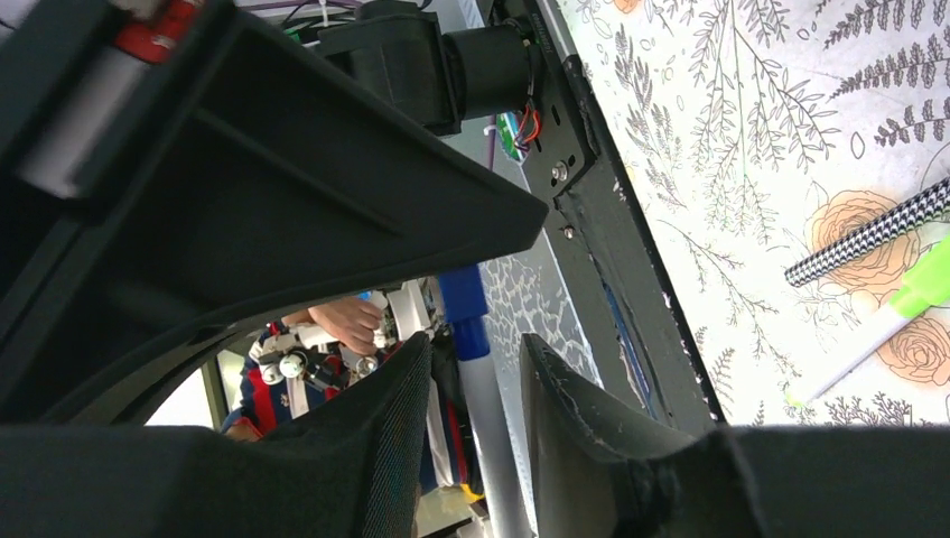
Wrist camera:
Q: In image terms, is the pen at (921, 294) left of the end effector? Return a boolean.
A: False
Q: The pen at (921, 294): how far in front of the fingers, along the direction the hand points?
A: 13 mm
